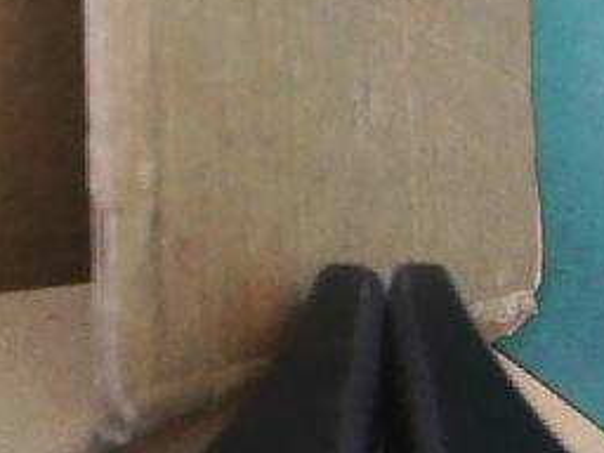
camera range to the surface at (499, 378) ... 9.7 centimeters
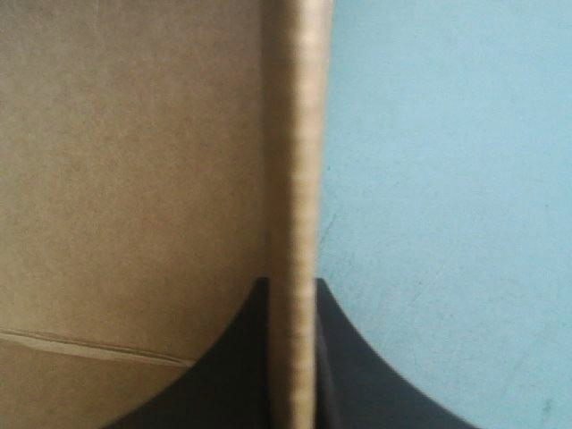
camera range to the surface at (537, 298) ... 33.4 centimeters
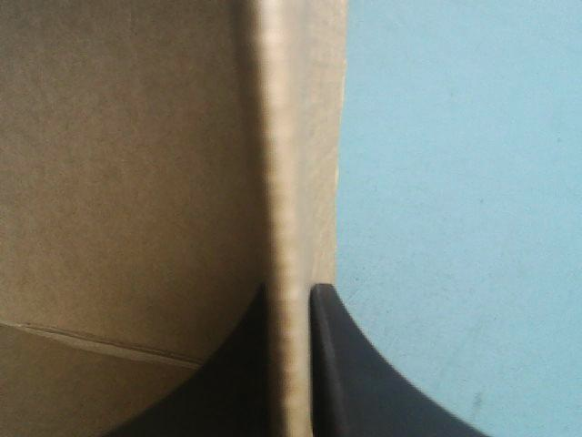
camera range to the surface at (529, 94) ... 38.3 centimeters
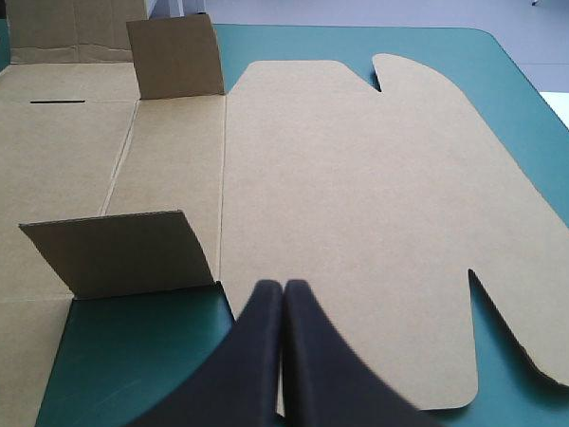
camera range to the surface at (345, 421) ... 6.5 centimeters
